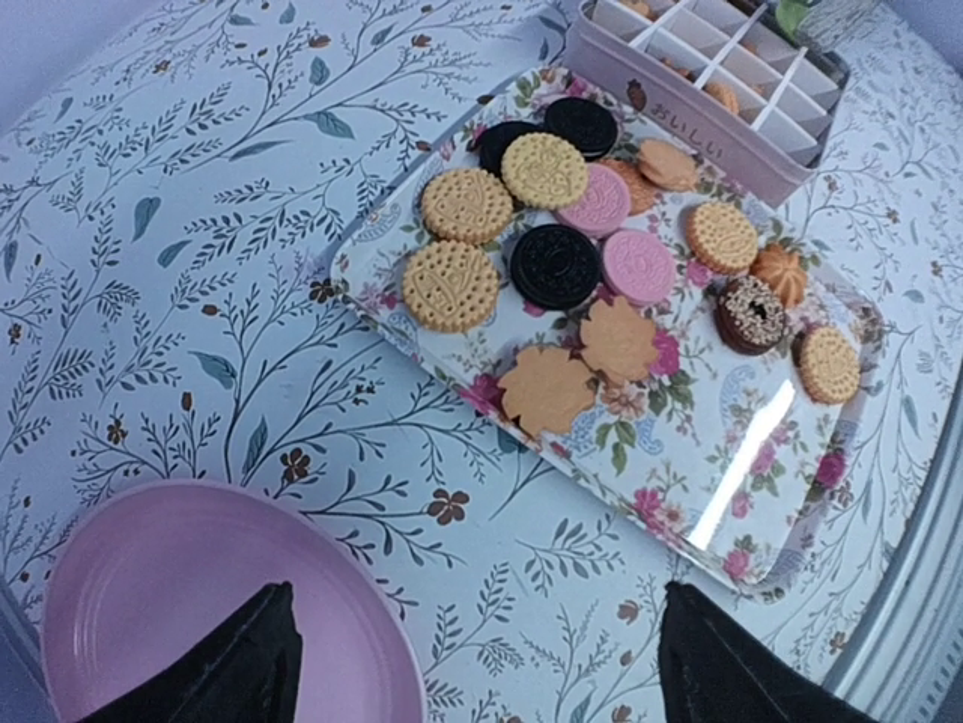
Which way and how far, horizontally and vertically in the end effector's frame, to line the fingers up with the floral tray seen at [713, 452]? Aligning the claw with the floral tray seen at [713, 452] in gripper coordinates takes 12.4 cm to the right and 6.6 cm down.
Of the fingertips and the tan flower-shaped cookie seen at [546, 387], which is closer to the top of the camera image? The tan flower-shaped cookie seen at [546, 387] is closer to the top edge than the fingertips.
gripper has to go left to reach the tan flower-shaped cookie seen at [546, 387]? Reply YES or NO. NO
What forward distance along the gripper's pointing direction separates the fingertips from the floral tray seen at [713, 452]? That'd be 14.0 cm.
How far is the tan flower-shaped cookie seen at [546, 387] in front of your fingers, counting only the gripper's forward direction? Roughly 14.5 cm ahead of the tips.
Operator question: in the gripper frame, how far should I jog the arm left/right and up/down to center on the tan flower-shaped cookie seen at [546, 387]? Go 3.1 cm to the right and 2.8 cm down.
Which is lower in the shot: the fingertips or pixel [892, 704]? Pixel [892, 704] is lower in the shot.
